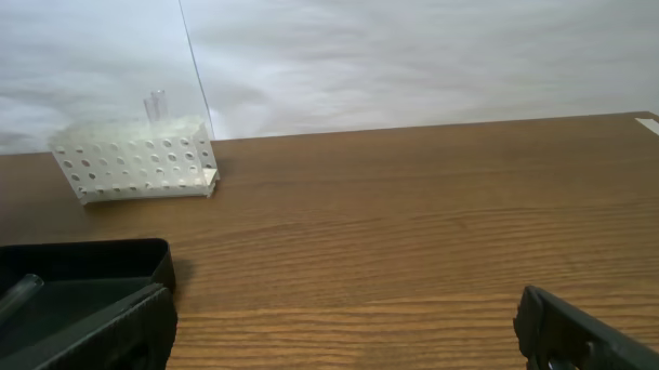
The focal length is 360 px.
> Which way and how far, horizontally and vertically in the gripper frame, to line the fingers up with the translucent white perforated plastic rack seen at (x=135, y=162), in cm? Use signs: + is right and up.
(-27.1, -9.8)
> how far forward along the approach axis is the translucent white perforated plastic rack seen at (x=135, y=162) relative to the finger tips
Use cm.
33.6
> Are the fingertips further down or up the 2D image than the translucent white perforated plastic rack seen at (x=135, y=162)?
down
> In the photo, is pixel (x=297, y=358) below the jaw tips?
yes
